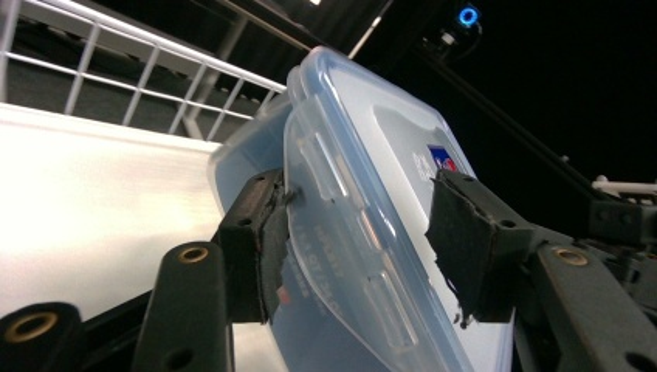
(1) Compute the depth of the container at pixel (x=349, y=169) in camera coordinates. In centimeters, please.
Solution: 9.9
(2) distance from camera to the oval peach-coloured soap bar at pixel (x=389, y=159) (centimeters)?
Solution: Not in this picture
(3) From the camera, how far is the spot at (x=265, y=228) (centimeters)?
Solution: 7.8
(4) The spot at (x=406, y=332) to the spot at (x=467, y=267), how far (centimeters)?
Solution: 3.0
